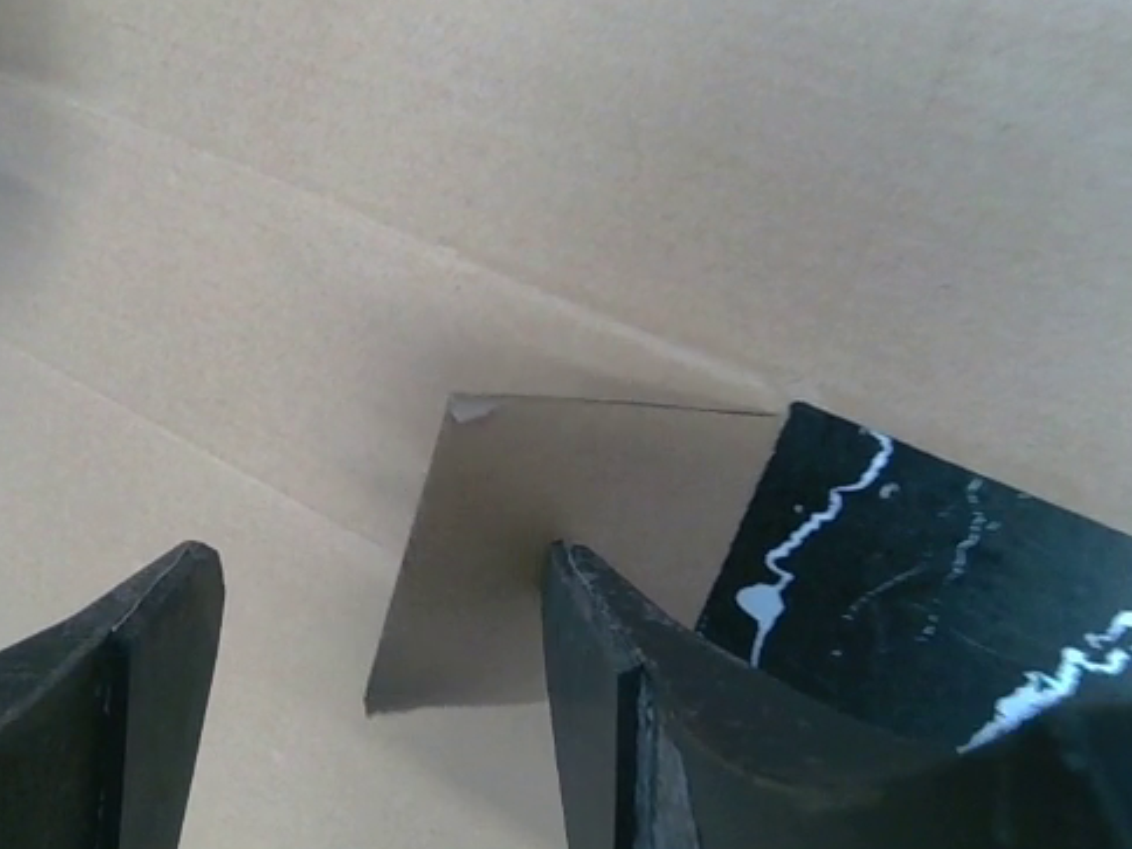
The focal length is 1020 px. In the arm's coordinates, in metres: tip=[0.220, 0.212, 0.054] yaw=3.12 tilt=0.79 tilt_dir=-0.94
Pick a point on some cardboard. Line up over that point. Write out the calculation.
Cardboard: pixel (380, 143)
Where the gripper would land: (423, 536)
Error right in the image ~ -0.023 m
Error up in the image ~ 0.061 m
Image right, in the arm's axes = (cos(yaw), sin(yaw)) = (cos(3.12), sin(3.12)) = (-1.000, 0.022)
Image up, in the arm's axes = (-sin(yaw), cos(yaw)) = (-0.022, -1.000)
Move = error right * image right + error up * image up = -0.023 * (-1.000, 0.022) + 0.061 * (-0.022, -1.000) = (0.022, -0.062) m
Target = tip + move = (0.220, 0.212) + (0.022, -0.062) = (0.242, 0.150) m
Distance to move = sqrt(0.022**2 + (-0.062)**2) = 0.066 m
Lined up already (within 0.02 m)? 0.066 >= 0.02, so no
